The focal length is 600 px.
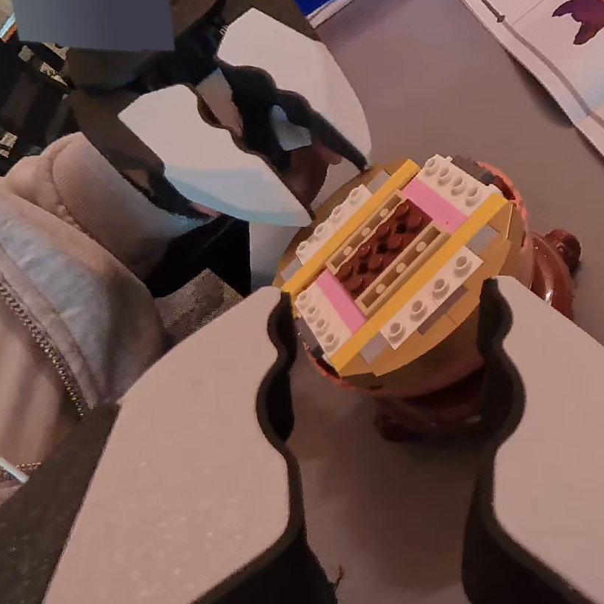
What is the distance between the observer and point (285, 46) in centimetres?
22.9

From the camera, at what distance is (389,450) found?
0.216 meters

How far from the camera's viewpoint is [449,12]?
0.356 meters

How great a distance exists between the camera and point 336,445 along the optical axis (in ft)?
0.780

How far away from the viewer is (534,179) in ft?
0.774

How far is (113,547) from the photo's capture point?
73 mm

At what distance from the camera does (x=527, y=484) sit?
7.3 centimetres
